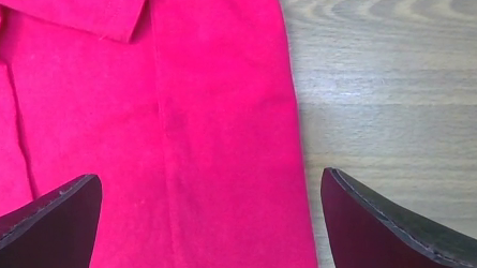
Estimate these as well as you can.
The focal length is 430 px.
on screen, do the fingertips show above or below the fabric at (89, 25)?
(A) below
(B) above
(A)
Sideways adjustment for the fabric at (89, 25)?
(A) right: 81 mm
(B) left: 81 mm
(B)
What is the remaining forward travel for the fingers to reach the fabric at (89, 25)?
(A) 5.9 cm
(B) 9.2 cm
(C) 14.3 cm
(C)
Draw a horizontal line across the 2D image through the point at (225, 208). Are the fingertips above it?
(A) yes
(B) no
(A)
